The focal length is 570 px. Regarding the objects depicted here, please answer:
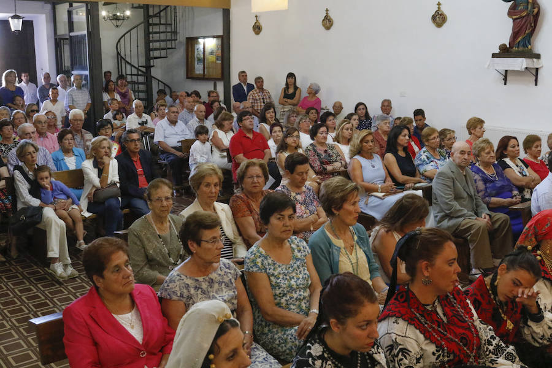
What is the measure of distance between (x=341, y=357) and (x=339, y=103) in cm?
824

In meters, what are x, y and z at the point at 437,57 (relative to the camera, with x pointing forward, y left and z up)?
(8.69, -2.46, 1.92)

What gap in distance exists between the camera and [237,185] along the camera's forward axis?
6172mm

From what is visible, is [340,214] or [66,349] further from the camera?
[340,214]

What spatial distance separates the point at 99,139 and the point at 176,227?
2.36m

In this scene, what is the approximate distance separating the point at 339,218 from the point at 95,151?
3024 millimetres

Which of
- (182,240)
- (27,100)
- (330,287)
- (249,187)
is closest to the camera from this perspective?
(330,287)

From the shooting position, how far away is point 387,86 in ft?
31.0

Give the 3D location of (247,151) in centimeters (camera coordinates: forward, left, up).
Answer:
(666, 33, 38)

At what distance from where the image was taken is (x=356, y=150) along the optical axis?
5273mm

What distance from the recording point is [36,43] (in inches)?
535

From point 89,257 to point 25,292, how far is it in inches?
98.2

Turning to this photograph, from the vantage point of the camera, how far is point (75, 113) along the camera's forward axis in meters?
6.95

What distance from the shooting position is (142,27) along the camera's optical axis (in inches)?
532

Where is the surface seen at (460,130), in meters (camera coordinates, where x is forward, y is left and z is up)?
(8.54, -2.75, 0.80)

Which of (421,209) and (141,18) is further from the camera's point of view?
(141,18)

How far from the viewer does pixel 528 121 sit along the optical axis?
25.5 feet

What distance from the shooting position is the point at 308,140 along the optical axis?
718 cm

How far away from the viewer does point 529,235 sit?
3.04m

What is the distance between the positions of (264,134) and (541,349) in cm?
578

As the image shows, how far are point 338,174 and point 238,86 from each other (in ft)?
20.7

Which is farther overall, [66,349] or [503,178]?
[503,178]

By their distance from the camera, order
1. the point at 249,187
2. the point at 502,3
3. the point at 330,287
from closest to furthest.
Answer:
the point at 330,287 < the point at 249,187 < the point at 502,3
